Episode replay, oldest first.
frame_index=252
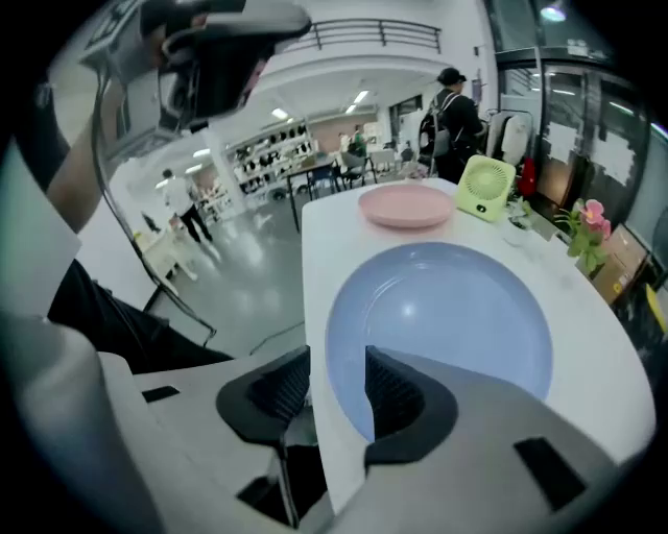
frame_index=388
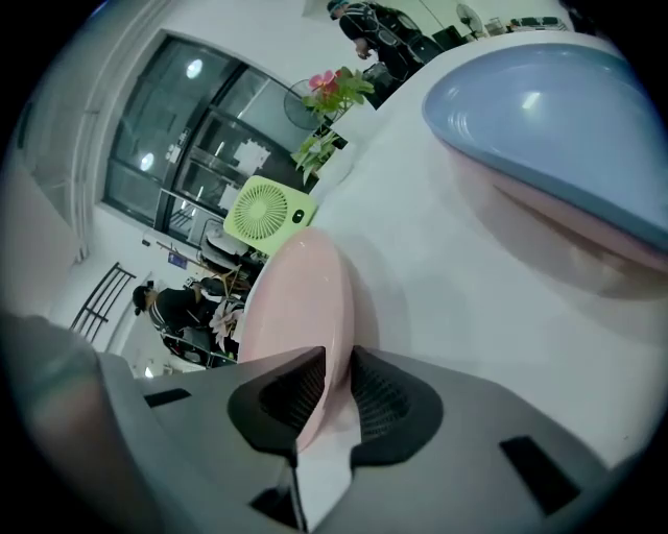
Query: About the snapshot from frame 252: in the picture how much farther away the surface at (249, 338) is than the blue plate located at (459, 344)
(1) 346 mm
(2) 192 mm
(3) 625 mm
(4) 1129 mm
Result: 4
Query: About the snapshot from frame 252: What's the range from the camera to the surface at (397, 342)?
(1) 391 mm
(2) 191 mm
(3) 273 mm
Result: 2
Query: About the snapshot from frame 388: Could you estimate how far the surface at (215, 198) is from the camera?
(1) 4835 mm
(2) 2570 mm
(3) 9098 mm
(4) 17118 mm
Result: 2
